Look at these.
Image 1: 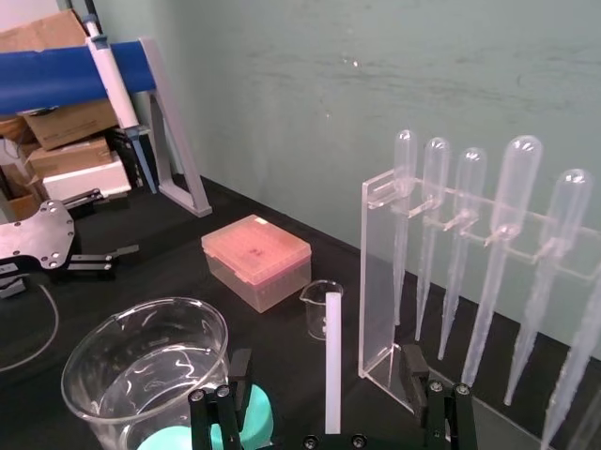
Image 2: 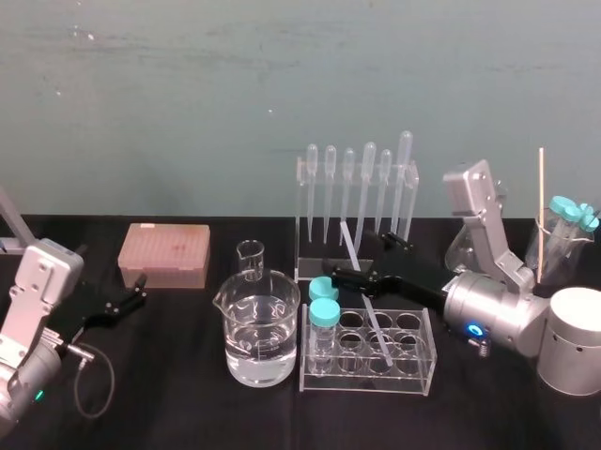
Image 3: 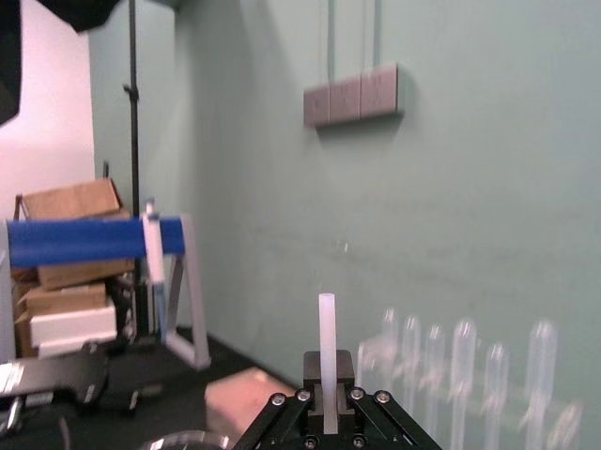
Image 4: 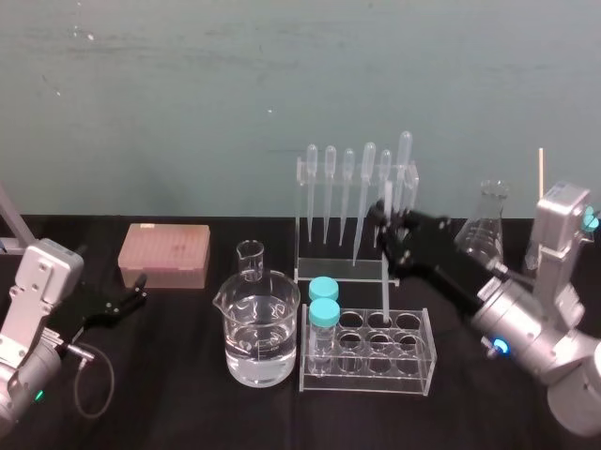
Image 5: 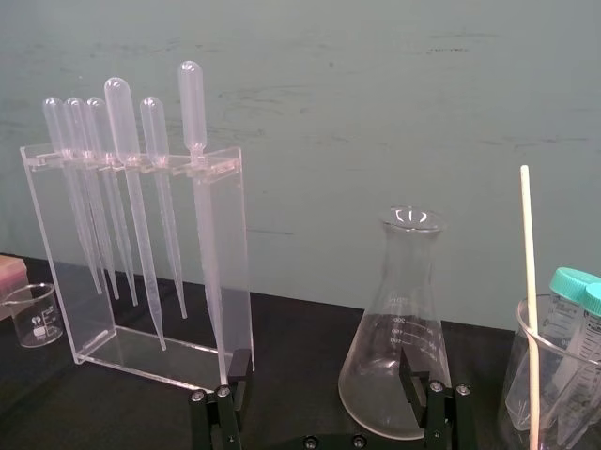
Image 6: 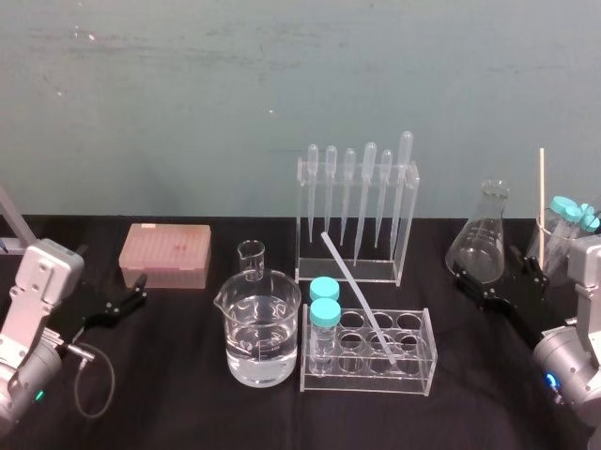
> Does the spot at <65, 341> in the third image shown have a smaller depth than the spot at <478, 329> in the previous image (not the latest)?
No.
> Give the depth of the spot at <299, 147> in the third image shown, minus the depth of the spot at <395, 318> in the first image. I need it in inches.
26.0 in.
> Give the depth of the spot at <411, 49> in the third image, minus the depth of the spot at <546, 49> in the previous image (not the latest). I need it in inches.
9.2 in.
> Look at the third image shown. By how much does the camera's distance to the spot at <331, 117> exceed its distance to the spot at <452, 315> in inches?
5.3 in.
